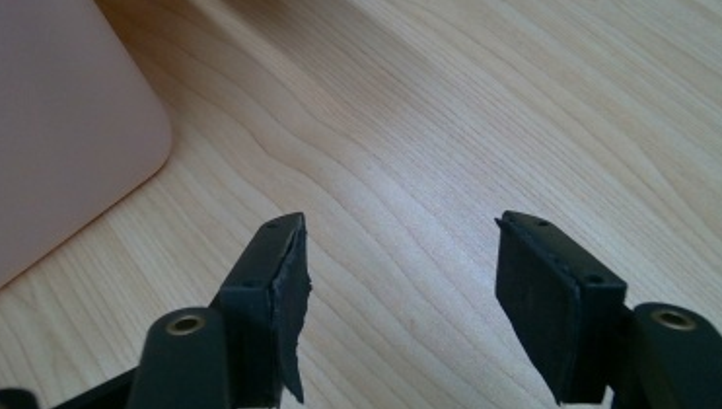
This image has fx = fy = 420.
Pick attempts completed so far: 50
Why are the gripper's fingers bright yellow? They aren't yellow; they're black.
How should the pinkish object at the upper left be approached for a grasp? Move the open fingers over to its edge slowly, and close them gently so it isn't knocked or scratched.
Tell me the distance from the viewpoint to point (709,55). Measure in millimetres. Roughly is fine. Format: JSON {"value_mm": 212}
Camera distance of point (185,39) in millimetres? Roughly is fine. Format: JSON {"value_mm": 214}
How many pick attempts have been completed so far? 50 pick attempts have been completed so far.
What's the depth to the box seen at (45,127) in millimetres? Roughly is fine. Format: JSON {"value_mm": 131}
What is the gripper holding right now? Nothing; its fingers are open and empty.
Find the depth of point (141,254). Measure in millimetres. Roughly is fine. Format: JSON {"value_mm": 169}
